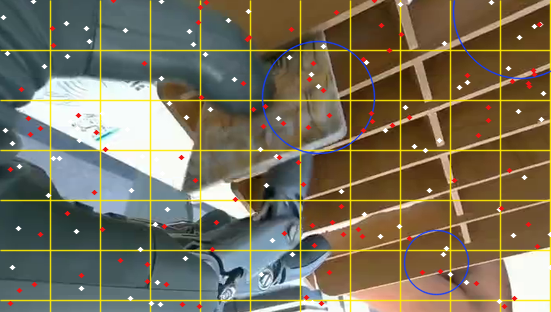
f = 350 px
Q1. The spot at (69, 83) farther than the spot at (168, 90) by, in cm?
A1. 3.2 cm

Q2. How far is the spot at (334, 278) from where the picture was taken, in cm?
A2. 24.6 cm

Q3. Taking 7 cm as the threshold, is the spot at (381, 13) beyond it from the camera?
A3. Yep

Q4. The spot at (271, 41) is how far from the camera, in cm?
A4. 15.0 cm

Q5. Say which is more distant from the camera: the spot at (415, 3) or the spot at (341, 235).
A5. The spot at (341, 235)

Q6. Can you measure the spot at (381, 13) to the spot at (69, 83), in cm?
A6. 17.0 cm

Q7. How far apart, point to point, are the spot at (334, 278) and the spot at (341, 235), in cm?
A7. 3.5 cm

